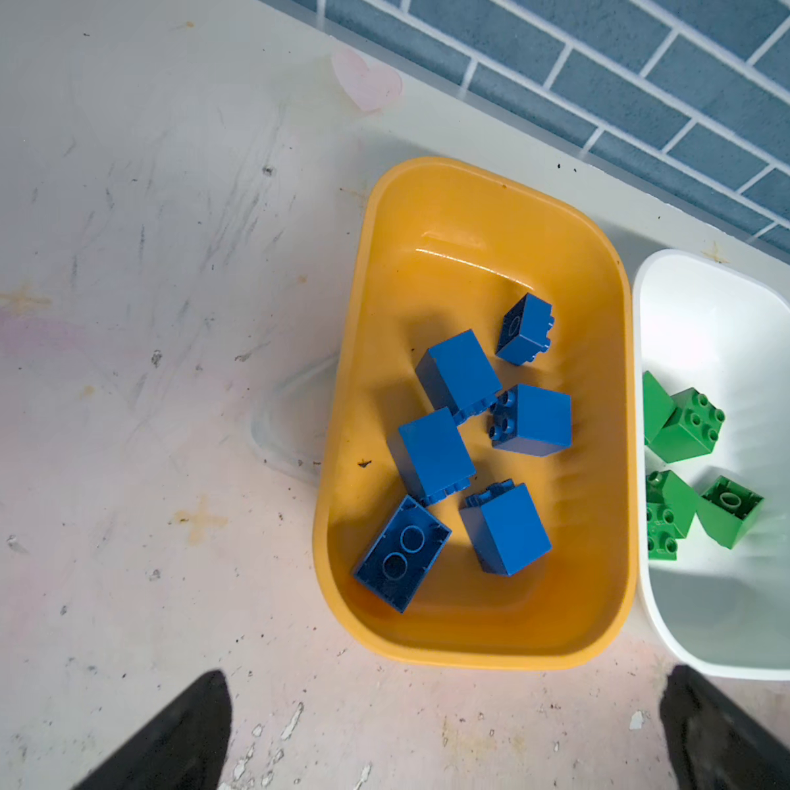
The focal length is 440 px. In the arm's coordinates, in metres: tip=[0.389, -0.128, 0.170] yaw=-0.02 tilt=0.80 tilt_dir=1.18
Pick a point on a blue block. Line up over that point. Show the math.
Blue block: pixel (392, 569)
Where the gripper would land: (357, 628)
Offset right in the picture ≈ 0.028 m
Offset up in the picture ≈ 0.021 m
Picture right, in the arm's axes = (cos(yaw), sin(yaw)) = (cos(-0.02), sin(-0.02)) = (1.000, -0.020)
Picture up, in the arm's axes = (-sin(yaw), cos(yaw)) = (0.020, 1.000)
Move = offset right · picture right + offset up · picture up = 0.028 · (1.000, -0.020) + 0.021 · (0.020, 1.000) = (0.028, 0.020) m
New position = tip + move = (0.389, -0.128) + (0.028, 0.020) = (0.417, -0.108) m
Length of the move = √(0.028² + 0.020²) = 0.034 m
Already lined up (within 0.02 m)? 0.034 ≥ 0.02, so no
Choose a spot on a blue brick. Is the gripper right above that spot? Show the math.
Blue brick: pixel (533, 413)
Where the gripper would land: (357, 628)
Offset right in the picture ≈ 0.106 m
Offset up in the picture ≈ 0.104 m
Picture right, in the arm's axes = (cos(yaw), sin(yaw)) = (cos(-0.02), sin(-0.02)) = (1.000, -0.020)
Picture up, in the arm's axes = (-sin(yaw), cos(yaw)) = (0.020, 1.000)
Move = offset right · picture right + offset up · picture up = 0.106 · (1.000, -0.020) + 0.104 · (0.020, 1.000) = (0.108, 0.102) m
New position = tip + move = (0.389, -0.128) + (0.108, 0.102) = (0.497, -0.026) m
Length of the move = √(0.108² + 0.102²) = 0.149 m
Lined up (within 0.02 m)? 0.149 ≥ 0.02, so no
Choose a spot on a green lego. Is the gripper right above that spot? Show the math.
Green lego: pixel (731, 503)
Where the gripper would land: (357, 628)
Offset right in the picture ≈ 0.279 m
Offset up in the picture ≈ 0.062 m
Picture right, in the arm's axes = (cos(yaw), sin(yaw)) = (cos(-0.02), sin(-0.02)) = (1.000, -0.020)
Picture up, in the arm's axes = (-sin(yaw), cos(yaw)) = (0.020, 1.000)
Move = offset right · picture right + offset up · picture up = 0.279 · (1.000, -0.020) + 0.062 · (0.020, 1.000) = (0.280, 0.056) m
New position = tip + move = (0.389, -0.128) + (0.280, 0.056) = (0.669, -0.072) m
Length of the move = √(0.280² + 0.056²) = 0.286 m
Lined up (within 0.02 m)? 0.286 ≥ 0.02, so no
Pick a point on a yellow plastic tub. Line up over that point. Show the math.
Yellow plastic tub: pixel (467, 239)
Where the gripper would land: (357, 628)
Offset right in the picture ≈ 0.071 m
Offset up in the picture ≈ 0.217 m
Picture right, in the arm's axes = (cos(yaw), sin(yaw)) = (cos(-0.02), sin(-0.02)) = (1.000, -0.020)
Picture up, in the arm's axes = (-sin(yaw), cos(yaw)) = (0.020, 1.000)
Move = offset right · picture right + offset up · picture up = 0.071 · (1.000, -0.020) + 0.217 · (0.020, 1.000) = (0.075, 0.216) m
New position = tip + move = (0.389, -0.128) + (0.075, 0.216) = (0.464, 0.088) m
Length of the move = √(0.075² + 0.216²) = 0.229 m
Already lined up (within 0.02 m)? 0.229 ≥ 0.02, so no
